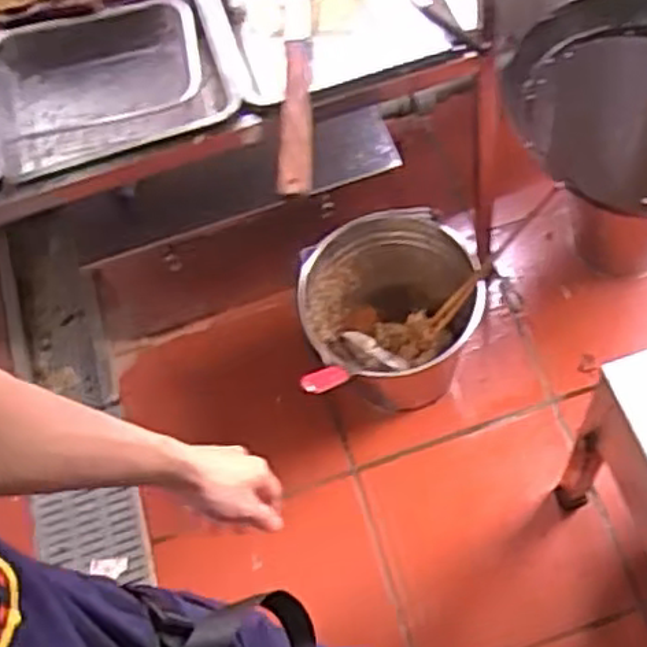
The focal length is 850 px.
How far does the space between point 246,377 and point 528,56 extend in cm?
81.9

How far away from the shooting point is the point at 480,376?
5.387 feet

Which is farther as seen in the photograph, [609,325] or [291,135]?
[609,325]

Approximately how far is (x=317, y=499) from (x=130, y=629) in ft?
3.580

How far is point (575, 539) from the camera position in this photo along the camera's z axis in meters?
1.468

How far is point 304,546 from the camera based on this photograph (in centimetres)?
156.0

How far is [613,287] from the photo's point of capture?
1.674 metres

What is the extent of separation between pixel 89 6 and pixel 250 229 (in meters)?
0.482

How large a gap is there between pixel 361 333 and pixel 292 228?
0.773 feet

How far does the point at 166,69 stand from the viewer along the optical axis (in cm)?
126.6

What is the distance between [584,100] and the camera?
161.9cm

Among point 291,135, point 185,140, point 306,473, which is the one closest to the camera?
point 291,135

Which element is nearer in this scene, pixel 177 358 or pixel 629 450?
pixel 629 450

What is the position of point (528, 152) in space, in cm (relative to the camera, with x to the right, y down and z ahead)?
(39.2, -32.7, 159.9)

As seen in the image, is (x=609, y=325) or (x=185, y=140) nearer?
(x=185, y=140)

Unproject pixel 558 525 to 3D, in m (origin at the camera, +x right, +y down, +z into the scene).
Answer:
(0.423, 0.365, 1.487)

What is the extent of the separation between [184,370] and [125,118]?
0.687m

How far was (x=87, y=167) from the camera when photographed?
1199 mm

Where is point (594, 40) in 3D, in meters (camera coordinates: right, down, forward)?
(0.493, -0.517, 1.512)

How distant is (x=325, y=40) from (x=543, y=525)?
2.984ft

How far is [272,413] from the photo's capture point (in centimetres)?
166.1

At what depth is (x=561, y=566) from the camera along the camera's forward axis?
4.801ft

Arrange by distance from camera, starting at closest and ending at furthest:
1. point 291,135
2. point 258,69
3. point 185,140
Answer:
point 291,135 < point 185,140 < point 258,69
